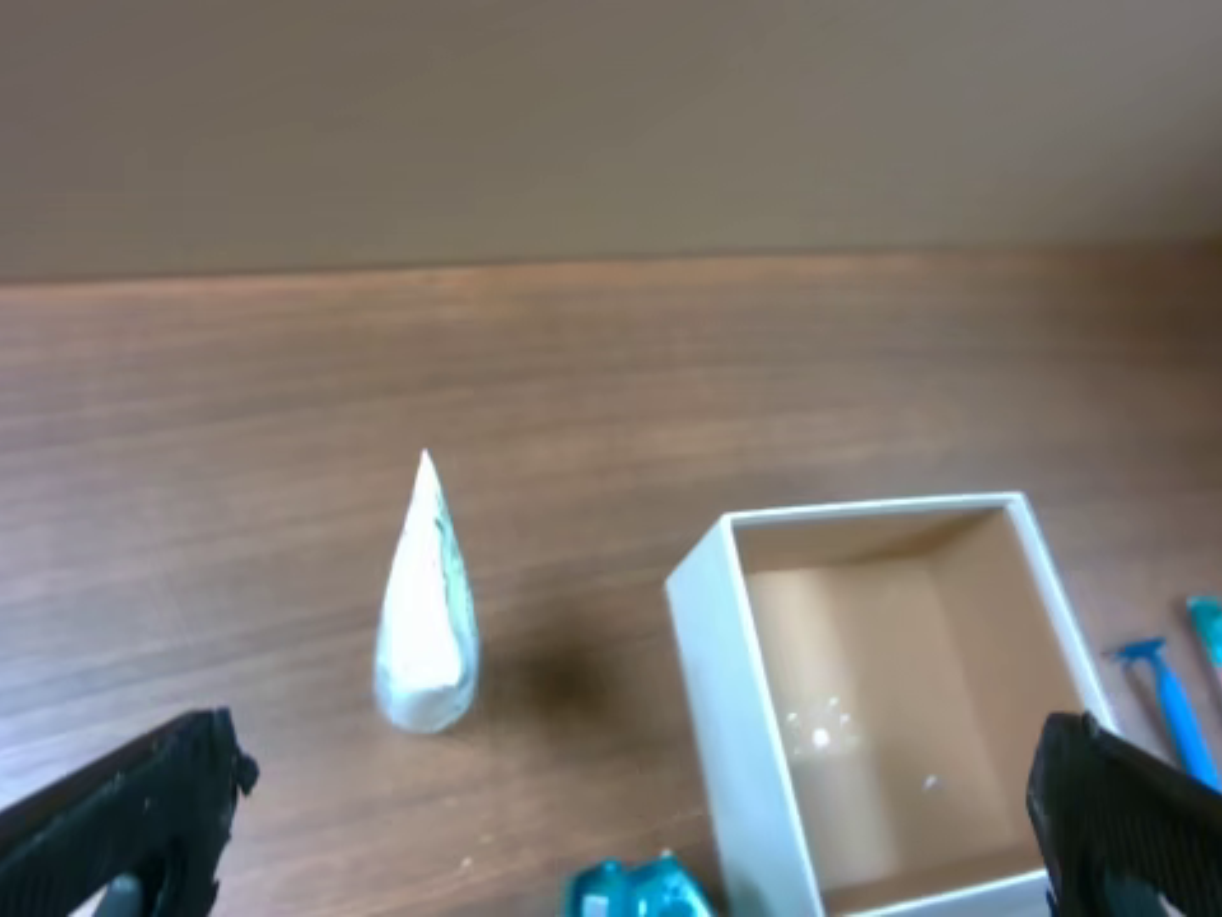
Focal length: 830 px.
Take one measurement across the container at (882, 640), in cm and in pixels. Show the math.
Actual span: about 21.3 cm
Edge pixels: (696, 727), (1102, 694)
Span in the image = sqrt((1102 - 696)^2 + (727 - 694)^2) = 407 px
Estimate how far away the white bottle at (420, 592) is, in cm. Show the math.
Actual span: about 3.0 cm
Edge pixels: (385, 592), (469, 592)
Span in the image = 469 - 385 = 84 px
Distance from the camera = focal length * actual span / span in the image = 830 * 3.0 / 84 = 29.6 cm
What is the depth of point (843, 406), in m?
0.593
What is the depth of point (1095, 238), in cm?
74.3
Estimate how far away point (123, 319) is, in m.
0.493
